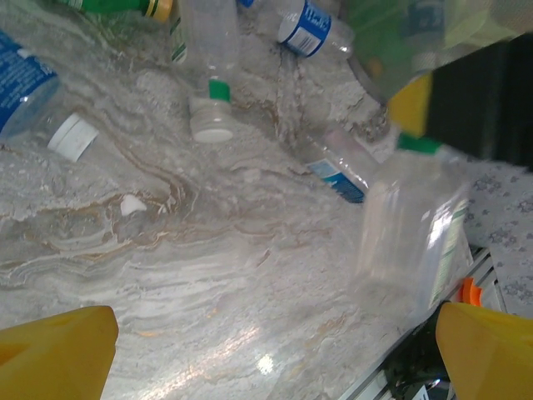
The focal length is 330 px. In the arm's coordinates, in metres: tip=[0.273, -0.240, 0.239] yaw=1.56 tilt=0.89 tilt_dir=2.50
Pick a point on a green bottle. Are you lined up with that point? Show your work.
Green bottle: at (158, 14)
Going straight down, the gripper lands at: (118, 293)
Offset right in the picture ≈ 0.000 m
Offset up in the picture ≈ 0.245 m
Picture right, in the arm's axes = (cos(yaw), sin(yaw)) = (cos(1.56), sin(1.56)) = (0.011, 1.000)
Picture up, in the arm's axes = (-sin(yaw), cos(yaw)) = (-1.000, 0.011)
Move = offset right · picture right + offset up · picture up = 0.000 · (0.011, 1.000) + 0.245 · (-1.000, 0.011) = (-0.245, 0.003) m
Target = tip + move = (0.273, -0.240) + (-0.245, 0.003) = (0.028, -0.237) m
Length of the move = √((-0.245)² + 0.003²) = 0.245 m
Lined up (within 0.02 m)? 0.245 ≥ 0.02, so no
